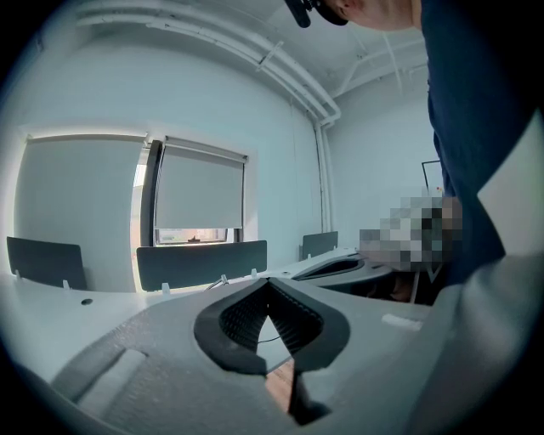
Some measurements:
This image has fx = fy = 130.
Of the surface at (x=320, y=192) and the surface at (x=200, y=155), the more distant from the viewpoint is the surface at (x=320, y=192).
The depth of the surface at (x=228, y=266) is 0.752 m.
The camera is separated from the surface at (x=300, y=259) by 1.296 m.
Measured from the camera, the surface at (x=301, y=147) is 1.513 m away.
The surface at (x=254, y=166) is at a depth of 1.072 m.
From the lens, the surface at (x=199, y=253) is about 0.653 m away.
